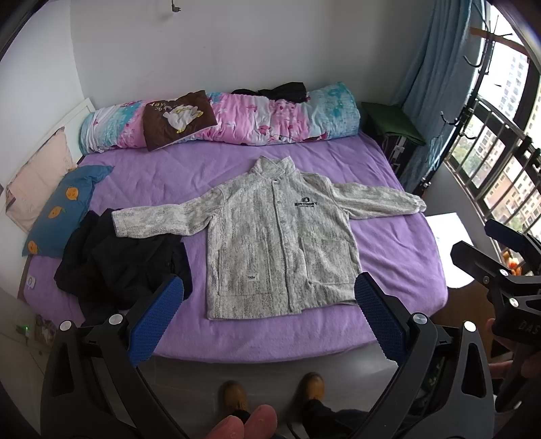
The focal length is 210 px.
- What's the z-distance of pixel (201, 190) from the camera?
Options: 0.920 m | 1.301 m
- 0.920 m
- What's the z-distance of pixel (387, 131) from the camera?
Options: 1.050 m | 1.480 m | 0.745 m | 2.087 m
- 1.050 m
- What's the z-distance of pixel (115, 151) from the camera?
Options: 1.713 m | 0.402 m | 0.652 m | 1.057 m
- 1.057 m
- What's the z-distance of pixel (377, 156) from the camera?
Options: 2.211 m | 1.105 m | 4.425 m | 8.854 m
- 1.105 m
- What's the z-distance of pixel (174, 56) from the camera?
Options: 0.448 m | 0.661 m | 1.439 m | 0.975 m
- 0.975 m
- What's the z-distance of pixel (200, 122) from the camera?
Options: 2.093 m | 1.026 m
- 1.026 m
